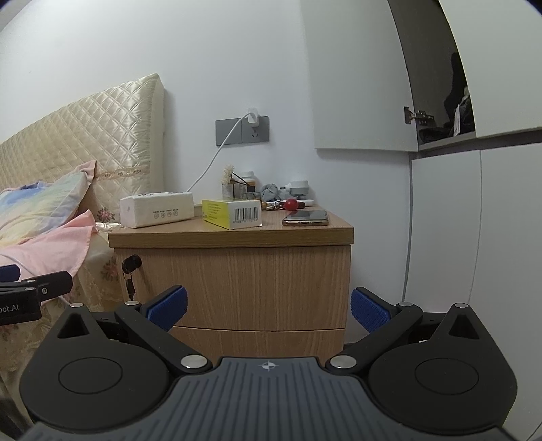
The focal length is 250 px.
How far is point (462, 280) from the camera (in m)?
0.465
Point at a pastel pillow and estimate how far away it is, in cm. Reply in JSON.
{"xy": [53, 206], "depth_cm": 51.6}
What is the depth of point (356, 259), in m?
0.808
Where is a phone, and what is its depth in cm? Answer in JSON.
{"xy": [301, 218], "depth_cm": 39.4}
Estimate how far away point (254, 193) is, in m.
0.725
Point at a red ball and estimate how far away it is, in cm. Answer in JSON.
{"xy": [290, 204], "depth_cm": 58.9}
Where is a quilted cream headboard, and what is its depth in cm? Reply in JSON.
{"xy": [115, 126], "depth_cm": 66.7}
